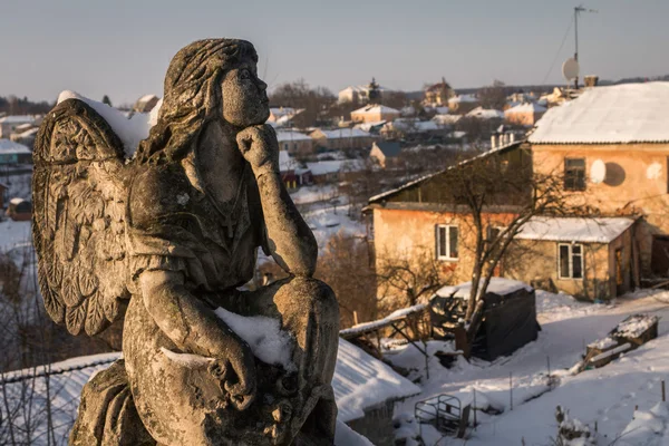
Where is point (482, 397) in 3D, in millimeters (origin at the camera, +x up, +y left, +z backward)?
(-3151, -2668, -13719)

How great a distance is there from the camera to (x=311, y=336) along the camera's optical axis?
12.0 ft

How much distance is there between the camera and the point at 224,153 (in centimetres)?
387

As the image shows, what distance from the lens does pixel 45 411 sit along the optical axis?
885 centimetres

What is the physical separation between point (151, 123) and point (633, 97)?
2795cm

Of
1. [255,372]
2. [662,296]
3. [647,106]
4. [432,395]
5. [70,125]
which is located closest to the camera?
[255,372]

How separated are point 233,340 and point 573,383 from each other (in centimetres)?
1224

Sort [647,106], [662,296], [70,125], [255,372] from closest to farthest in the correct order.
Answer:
[255,372] < [70,125] < [662,296] < [647,106]

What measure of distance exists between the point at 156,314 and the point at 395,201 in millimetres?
22895

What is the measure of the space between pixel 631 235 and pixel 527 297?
7.85 meters

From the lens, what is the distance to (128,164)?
398 cm

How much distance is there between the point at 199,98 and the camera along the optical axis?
3752mm

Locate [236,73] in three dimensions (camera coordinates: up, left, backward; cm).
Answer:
(74, 48, -373)

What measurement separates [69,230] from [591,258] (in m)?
21.6

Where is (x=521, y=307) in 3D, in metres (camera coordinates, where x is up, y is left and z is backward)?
(-2.15, -4.77, -19.39)

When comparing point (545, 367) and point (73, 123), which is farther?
point (545, 367)

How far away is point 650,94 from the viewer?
2903cm

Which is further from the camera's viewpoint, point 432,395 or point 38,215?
point 432,395

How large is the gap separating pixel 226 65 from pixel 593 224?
2256 centimetres

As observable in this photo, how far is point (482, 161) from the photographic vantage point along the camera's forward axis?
22.5 meters

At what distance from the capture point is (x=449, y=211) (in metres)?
24.9

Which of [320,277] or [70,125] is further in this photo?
[320,277]

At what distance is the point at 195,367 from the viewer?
3.54 meters
